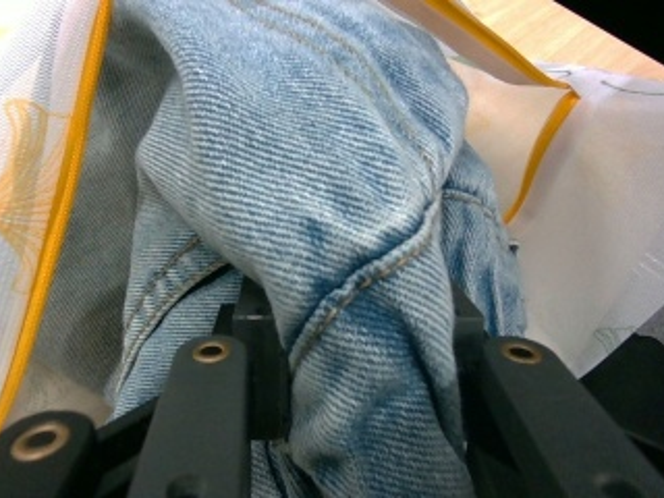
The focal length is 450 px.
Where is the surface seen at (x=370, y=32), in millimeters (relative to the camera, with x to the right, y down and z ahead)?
(8, -46, 96)

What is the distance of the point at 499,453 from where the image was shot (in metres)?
0.065

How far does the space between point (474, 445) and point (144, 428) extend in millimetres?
51

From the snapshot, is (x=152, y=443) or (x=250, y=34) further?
(x=250, y=34)

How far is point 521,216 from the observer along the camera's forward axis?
0.870 feet

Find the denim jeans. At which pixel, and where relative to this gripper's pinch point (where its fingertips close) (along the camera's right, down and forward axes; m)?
[318, 177], offset (-0.004, -0.019, -0.041)

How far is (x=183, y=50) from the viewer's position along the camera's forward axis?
0.076 meters

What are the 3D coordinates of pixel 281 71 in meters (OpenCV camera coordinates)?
(-0.009, -0.032, 0.081)

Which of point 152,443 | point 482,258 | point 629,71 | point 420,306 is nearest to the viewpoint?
point 152,443

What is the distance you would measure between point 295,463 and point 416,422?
23mm

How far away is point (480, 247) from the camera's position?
0.104 metres

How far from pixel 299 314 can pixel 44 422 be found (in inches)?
1.48

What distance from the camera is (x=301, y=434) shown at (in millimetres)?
74

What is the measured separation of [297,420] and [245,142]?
4.7 cm

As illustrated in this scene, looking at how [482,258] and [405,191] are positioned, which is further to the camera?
[482,258]

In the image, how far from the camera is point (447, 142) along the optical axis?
0.296ft

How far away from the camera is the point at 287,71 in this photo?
8.1cm

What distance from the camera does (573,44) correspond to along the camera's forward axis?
403mm
